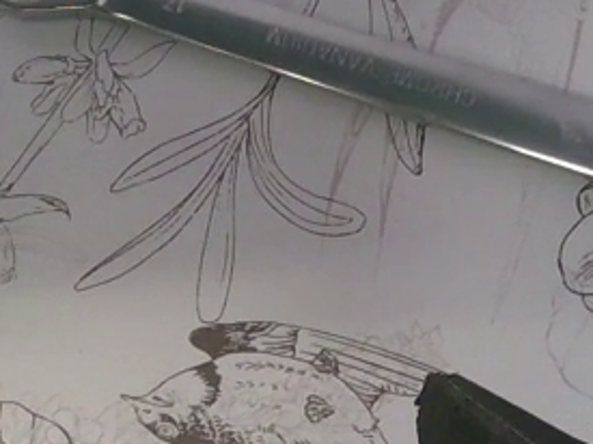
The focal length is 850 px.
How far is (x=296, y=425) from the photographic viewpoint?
23.1 centimetres

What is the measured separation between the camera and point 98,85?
238 mm

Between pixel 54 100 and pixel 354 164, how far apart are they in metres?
0.086

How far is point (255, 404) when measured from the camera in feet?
0.760

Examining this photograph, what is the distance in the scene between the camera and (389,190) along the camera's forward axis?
0.237 metres

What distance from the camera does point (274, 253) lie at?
9.26 inches

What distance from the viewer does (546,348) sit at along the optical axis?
0.234 m

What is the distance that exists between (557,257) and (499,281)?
1.6 centimetres

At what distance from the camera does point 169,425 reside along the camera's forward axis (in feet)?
0.757

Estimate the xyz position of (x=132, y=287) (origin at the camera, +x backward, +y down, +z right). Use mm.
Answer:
(-234, 18, -46)

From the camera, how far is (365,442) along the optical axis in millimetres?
231

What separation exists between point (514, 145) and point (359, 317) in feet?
0.200

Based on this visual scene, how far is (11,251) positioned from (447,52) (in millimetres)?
132

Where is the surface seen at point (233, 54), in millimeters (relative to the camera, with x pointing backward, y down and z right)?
(-235, -45, -18)

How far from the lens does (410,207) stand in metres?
0.237

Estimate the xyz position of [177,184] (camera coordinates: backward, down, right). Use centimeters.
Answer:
(-23.6, -1.0, -3.3)

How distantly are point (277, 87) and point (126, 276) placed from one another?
0.067 m

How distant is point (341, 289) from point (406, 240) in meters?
0.022
